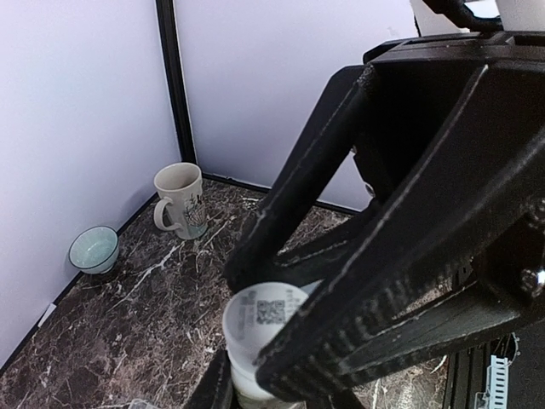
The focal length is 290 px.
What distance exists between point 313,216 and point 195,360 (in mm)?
387

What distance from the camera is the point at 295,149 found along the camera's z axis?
0.089 metres

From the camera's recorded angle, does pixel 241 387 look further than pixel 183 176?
No

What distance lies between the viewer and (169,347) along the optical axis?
418 millimetres

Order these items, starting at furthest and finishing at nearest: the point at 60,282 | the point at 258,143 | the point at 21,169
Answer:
the point at 258,143 → the point at 60,282 → the point at 21,169

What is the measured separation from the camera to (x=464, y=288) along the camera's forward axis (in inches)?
2.40

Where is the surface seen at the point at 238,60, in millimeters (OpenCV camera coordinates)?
(-61, -326, 599)

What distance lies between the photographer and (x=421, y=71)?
0.210 ft

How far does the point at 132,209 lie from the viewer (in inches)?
26.74

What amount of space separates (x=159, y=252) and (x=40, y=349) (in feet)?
1.059

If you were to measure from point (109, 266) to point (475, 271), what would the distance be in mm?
582

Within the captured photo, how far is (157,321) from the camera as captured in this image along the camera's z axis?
1.491 ft

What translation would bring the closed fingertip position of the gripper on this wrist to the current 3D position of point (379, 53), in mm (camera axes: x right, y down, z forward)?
(42, -113, 4)

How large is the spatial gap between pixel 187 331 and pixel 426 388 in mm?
394

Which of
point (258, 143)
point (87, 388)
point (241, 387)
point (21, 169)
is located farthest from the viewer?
point (258, 143)

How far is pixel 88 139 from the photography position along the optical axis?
511 millimetres

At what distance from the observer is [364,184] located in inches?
26.32

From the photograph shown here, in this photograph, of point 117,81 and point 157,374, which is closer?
point 157,374

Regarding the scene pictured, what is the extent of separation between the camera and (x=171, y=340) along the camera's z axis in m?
0.428

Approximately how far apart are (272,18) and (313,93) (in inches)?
7.16

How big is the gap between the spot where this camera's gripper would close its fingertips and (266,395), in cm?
2.1

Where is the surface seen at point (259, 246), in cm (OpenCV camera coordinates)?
(-0.2, 1.2, 8.5)

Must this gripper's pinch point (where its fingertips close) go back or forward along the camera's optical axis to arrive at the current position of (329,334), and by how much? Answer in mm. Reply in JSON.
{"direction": "back", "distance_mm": 47}

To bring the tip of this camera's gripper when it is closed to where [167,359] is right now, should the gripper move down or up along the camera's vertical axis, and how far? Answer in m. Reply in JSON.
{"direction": "down", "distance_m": 0.188}

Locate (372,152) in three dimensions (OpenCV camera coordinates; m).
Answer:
(0.036, -0.018, 0.093)

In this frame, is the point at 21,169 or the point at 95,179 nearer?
the point at 21,169

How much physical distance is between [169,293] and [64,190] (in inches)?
11.44
